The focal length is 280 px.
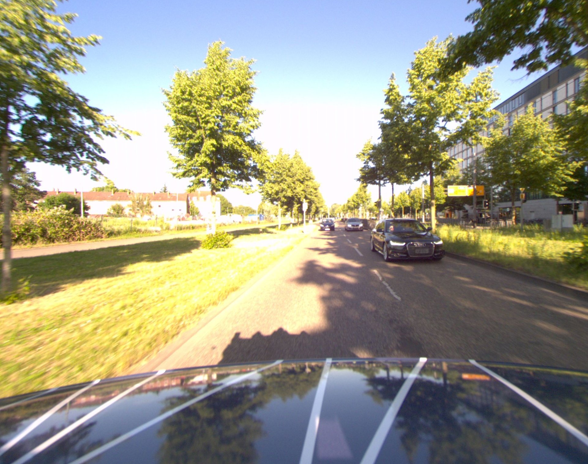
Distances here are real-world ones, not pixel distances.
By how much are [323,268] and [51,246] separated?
1710 centimetres

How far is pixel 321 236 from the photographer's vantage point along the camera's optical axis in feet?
81.5

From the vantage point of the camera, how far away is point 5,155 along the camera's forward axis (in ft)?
21.3

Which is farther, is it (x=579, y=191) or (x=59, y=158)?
(x=579, y=191)

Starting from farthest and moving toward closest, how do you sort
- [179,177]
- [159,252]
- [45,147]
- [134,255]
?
1. [179,177]
2. [159,252]
3. [134,255]
4. [45,147]

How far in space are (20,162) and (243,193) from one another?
12637 mm

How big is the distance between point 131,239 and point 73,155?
17898 millimetres

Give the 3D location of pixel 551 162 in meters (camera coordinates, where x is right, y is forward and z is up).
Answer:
(21.36, 20.22, 5.73)

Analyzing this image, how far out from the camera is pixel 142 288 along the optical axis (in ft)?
24.6

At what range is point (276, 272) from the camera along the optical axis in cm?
897

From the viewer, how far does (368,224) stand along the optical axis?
118 ft

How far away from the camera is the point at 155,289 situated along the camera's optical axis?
7.53 m

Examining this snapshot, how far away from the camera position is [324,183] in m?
43.0

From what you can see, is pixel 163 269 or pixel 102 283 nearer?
pixel 102 283

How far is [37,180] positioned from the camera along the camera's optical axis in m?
80.0

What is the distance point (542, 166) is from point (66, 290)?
30154 millimetres

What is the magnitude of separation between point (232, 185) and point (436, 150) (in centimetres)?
1207

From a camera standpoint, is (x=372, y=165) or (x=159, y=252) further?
(x=372, y=165)

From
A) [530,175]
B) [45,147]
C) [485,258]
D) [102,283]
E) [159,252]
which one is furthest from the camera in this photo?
[530,175]

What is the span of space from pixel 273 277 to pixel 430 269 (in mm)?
4810

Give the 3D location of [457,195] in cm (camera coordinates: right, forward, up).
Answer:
(3549, 5562, 779)

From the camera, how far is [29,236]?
57.3 feet

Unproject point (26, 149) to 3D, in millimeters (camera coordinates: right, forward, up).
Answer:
(-5734, 6822, 1824)
